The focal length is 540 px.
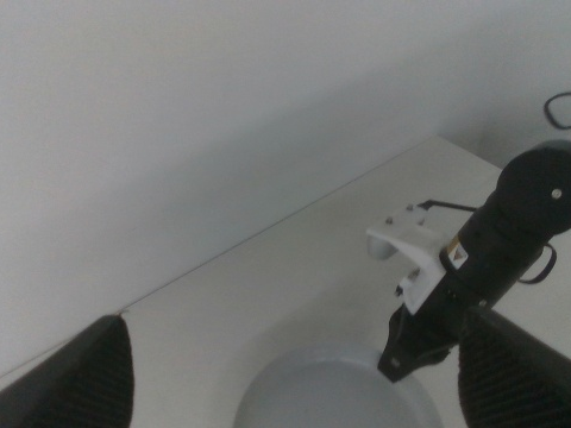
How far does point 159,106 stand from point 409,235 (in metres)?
0.28

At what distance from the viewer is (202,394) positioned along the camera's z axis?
2.006 ft

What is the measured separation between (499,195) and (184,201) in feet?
1.23

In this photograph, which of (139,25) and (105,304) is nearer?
(139,25)

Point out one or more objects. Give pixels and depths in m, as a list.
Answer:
- grey bowl (332,392): 0.601 m

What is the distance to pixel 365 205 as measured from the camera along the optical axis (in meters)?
0.82

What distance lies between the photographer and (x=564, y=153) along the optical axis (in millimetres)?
349

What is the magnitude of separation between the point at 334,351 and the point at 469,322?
21.23 inches

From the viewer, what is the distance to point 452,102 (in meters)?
0.92

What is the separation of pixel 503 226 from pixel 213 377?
1.271 feet

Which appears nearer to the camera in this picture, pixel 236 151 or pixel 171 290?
pixel 236 151

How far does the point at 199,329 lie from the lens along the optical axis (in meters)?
0.68

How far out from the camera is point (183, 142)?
59.0cm

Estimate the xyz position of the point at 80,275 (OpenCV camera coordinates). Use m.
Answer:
(-0.227, 0.068, 0.596)

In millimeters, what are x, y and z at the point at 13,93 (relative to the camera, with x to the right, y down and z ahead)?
(-223, -99, 442)

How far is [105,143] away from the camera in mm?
527

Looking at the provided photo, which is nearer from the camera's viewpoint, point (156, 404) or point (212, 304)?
point (156, 404)

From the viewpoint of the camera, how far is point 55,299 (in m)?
0.59
